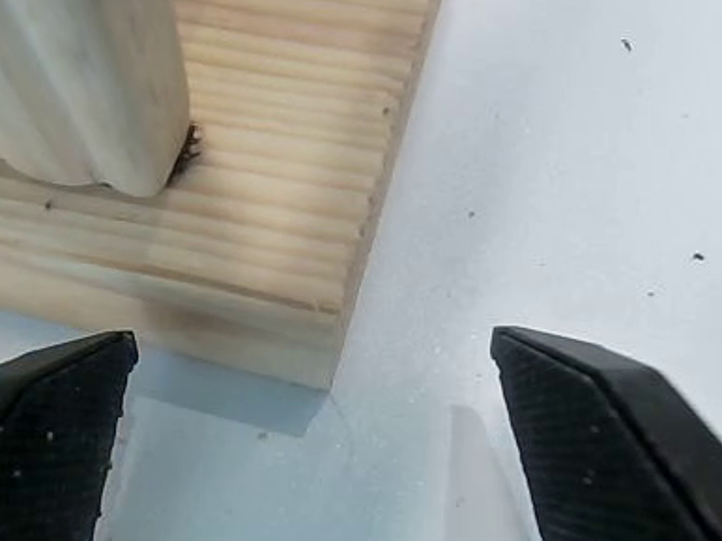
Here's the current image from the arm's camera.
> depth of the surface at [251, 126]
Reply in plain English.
About 0.099 m from the camera.
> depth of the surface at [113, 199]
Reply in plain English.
About 0.089 m from the camera.
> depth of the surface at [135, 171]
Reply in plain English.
About 0.084 m from the camera.
